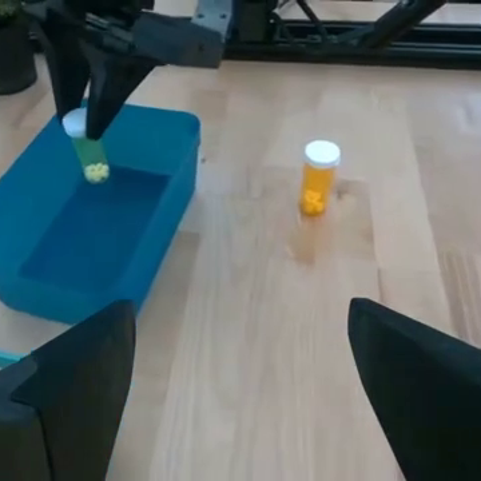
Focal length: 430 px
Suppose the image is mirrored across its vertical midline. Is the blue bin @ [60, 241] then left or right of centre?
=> Right.
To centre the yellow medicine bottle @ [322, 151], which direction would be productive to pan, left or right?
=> Right.
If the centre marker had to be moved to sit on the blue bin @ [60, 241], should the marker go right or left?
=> Left.
